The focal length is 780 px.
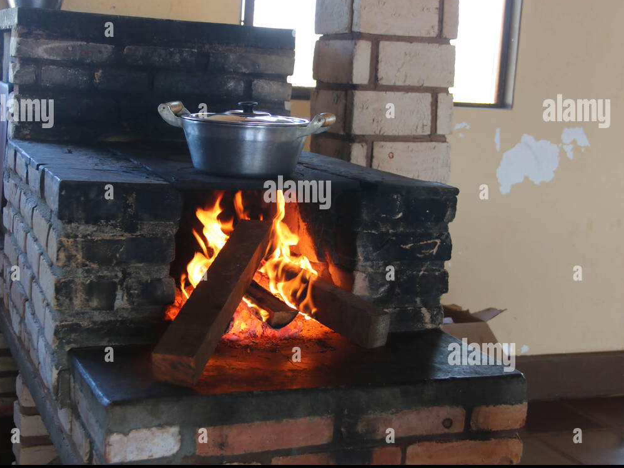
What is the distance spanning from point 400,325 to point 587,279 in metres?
2.22

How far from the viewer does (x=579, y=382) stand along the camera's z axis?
155 inches

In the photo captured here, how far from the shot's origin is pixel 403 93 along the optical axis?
2.63 metres

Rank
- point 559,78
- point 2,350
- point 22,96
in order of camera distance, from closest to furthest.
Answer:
point 22,96, point 2,350, point 559,78

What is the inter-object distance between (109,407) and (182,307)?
0.43 metres

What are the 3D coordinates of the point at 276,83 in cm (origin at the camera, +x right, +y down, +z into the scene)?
(-12, -53, 272)

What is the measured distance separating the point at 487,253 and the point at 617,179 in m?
0.77

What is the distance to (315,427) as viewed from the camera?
5.29 feet

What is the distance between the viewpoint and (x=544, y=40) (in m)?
3.64

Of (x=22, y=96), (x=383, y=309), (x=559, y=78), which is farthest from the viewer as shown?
(x=559, y=78)

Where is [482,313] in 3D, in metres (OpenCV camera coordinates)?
(0.73, 0.34, 3.39)

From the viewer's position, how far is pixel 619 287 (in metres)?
3.97

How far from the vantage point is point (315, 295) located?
2005 millimetres

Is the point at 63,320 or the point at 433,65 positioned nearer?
the point at 63,320

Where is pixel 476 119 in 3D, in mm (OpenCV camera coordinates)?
(755, -529, 3605)

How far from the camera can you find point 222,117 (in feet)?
6.13

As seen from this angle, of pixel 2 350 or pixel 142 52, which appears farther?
pixel 2 350

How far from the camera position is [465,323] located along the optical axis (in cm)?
310

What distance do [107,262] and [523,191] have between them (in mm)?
2497

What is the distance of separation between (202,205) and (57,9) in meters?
1.14

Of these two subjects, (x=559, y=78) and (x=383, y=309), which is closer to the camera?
(x=383, y=309)

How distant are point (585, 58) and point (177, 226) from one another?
2.65 metres

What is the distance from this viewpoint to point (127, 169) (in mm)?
1949
